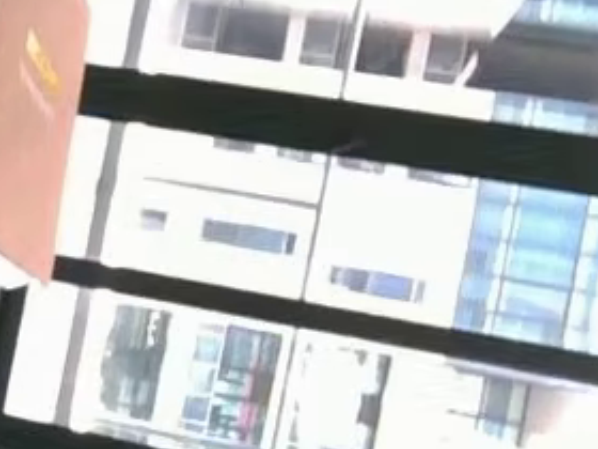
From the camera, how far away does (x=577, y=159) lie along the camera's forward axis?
292.9cm

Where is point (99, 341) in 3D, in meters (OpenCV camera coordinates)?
(-0.643, 0.374, 2.918)

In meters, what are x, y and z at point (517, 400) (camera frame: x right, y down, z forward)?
(0.618, 0.518, 2.838)

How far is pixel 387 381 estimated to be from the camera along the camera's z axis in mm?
2870

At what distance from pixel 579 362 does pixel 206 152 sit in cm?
127.6

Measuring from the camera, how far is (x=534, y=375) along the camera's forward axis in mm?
2849

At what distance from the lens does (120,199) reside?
3.01 metres

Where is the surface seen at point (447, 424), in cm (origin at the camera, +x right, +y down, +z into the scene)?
(42.5, 59.4, 283.5)

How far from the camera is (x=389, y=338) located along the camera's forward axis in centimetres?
289.2

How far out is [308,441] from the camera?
284.1 centimetres

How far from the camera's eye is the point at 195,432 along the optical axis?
9.374 ft

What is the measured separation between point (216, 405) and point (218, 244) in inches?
20.09

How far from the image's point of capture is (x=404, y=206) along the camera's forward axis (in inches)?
117.04

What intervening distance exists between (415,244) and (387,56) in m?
0.60

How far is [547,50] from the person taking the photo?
3025 mm

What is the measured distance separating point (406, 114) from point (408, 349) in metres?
0.72

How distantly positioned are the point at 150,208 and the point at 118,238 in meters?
0.14

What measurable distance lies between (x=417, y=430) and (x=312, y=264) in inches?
23.28
